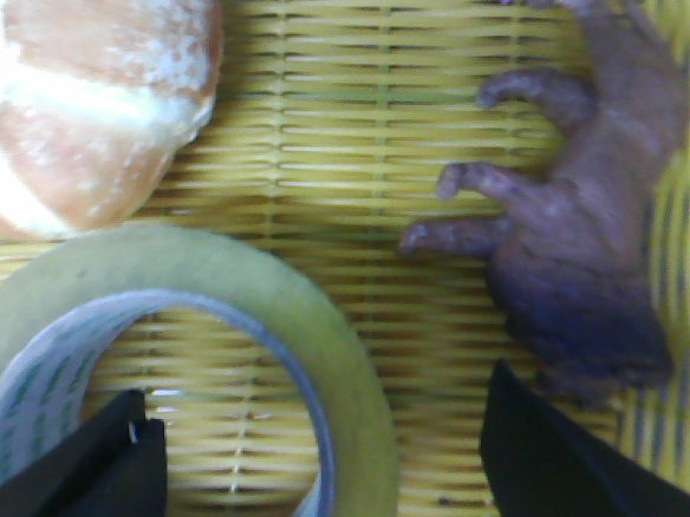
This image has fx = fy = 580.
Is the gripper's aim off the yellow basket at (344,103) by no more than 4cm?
nope

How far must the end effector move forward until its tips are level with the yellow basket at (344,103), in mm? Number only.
90

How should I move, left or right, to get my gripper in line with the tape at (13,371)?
left

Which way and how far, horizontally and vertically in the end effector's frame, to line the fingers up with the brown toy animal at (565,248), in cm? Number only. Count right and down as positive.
[6.2, -2.4]

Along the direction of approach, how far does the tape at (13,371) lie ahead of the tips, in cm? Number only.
1.9

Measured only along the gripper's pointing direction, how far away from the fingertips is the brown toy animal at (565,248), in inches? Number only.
1.7

